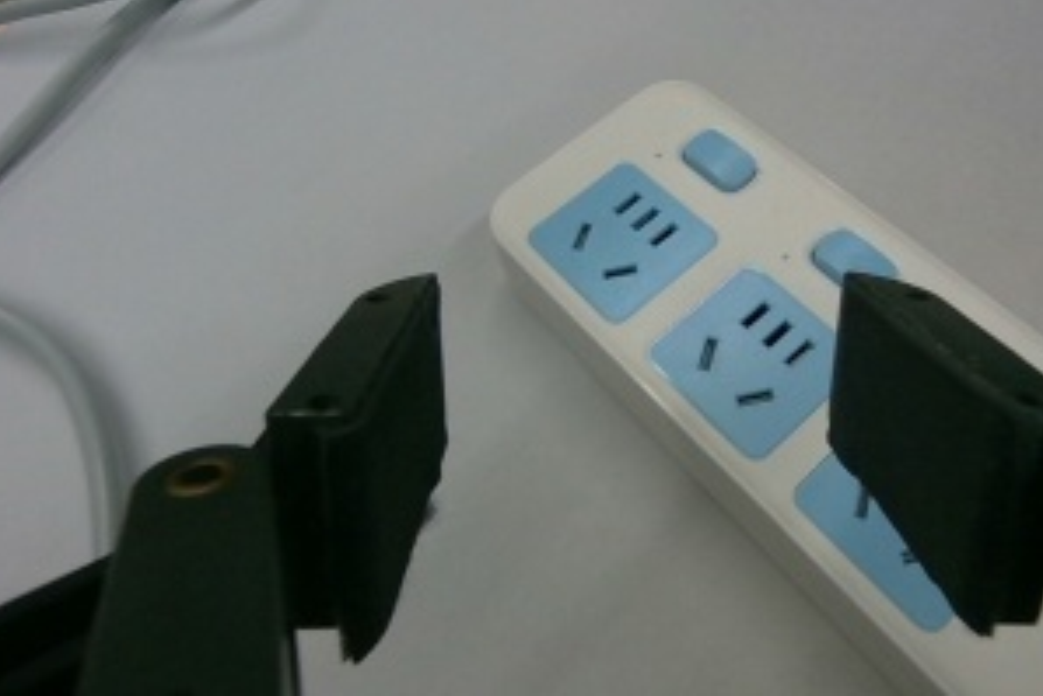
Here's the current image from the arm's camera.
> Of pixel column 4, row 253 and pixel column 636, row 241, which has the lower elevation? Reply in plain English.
Of pixel column 4, row 253 and pixel column 636, row 241, pixel column 4, row 253 is lower.
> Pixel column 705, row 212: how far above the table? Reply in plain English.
Measured up from the table, pixel column 705, row 212 is at 30mm.
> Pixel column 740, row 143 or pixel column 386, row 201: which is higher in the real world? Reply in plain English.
The one that's higher is pixel column 740, row 143.
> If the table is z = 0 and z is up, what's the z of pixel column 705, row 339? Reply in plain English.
Measured up from the table, pixel column 705, row 339 is at 30mm.
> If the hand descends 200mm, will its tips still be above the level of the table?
No.
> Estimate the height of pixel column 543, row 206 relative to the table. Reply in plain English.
Measured up from the table, pixel column 543, row 206 is at 30mm.
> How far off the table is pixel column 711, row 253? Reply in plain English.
Pixel column 711, row 253 is 30mm above the table.
